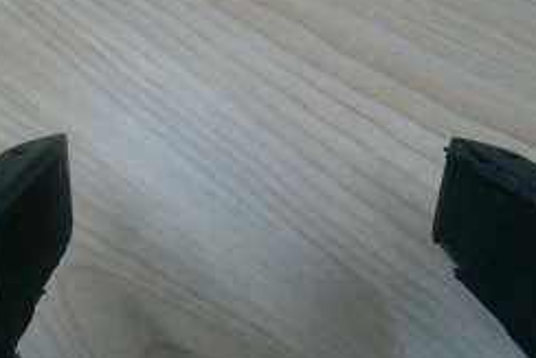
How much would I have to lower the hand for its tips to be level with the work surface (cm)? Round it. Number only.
2
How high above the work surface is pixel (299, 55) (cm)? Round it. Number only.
0
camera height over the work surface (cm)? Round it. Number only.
12
